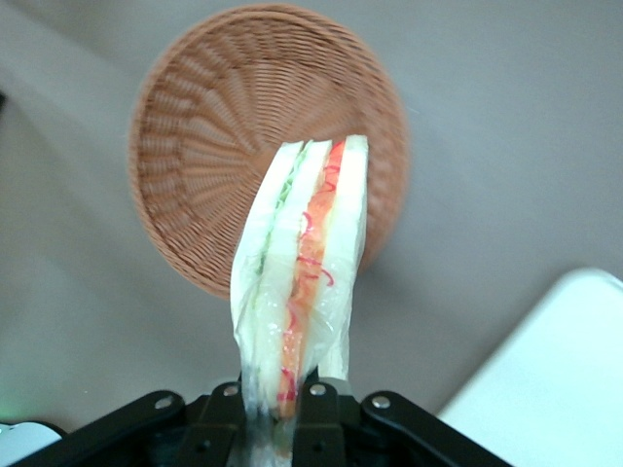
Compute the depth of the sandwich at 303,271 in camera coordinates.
139 mm

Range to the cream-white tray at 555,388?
393 mm

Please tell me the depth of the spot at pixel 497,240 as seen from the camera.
387 mm

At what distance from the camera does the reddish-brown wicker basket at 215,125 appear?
423 mm

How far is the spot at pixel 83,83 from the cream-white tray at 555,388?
644 mm

